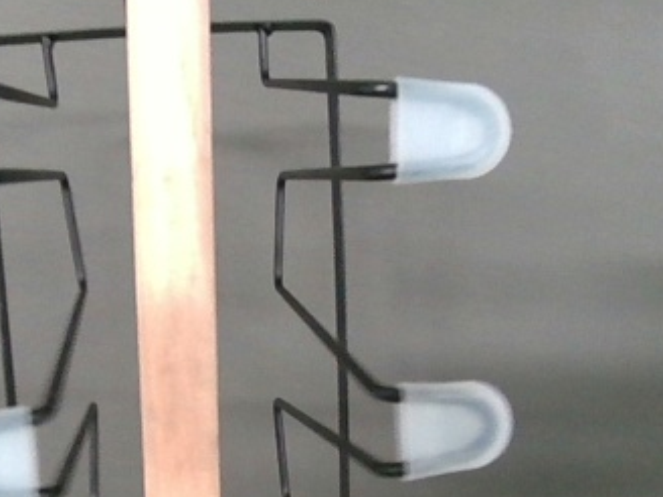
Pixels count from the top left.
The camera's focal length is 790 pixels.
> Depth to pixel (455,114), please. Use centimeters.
roughly 16.2 cm
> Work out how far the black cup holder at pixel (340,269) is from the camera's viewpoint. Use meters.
roughly 0.455 m
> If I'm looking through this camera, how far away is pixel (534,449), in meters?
roughly 0.487 m
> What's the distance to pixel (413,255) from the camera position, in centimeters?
roughly 46.2 cm
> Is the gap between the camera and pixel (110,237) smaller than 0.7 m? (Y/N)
Y
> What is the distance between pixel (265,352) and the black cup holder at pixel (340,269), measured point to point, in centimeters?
roughly 6.4 cm
